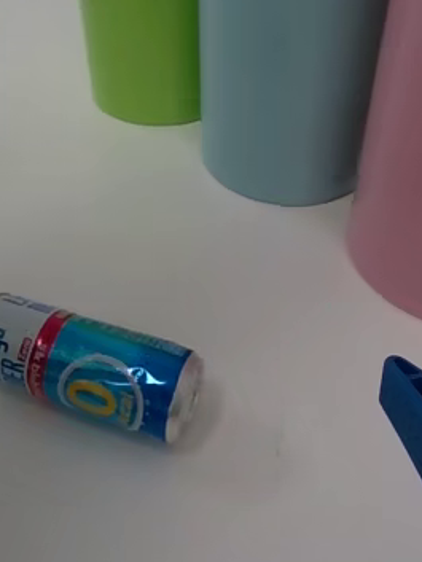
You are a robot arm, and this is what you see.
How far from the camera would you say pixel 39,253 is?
47.2 centimeters.
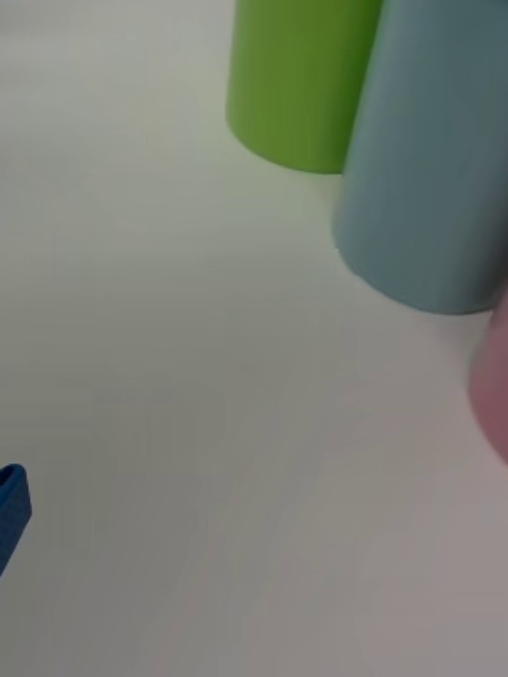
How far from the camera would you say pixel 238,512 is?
36.9 centimeters.
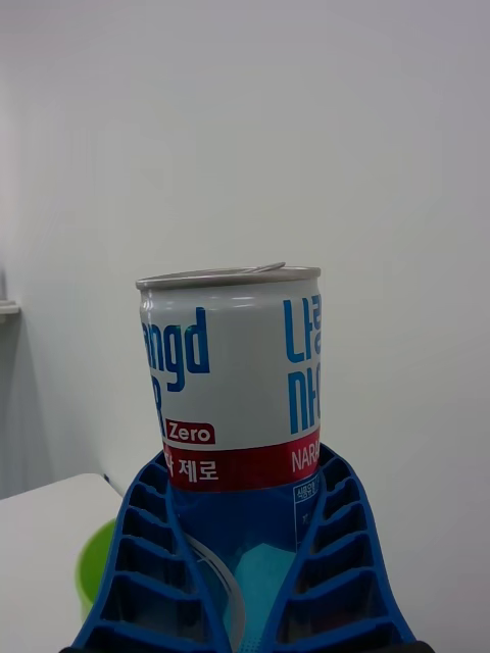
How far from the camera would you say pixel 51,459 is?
123.8 centimeters.
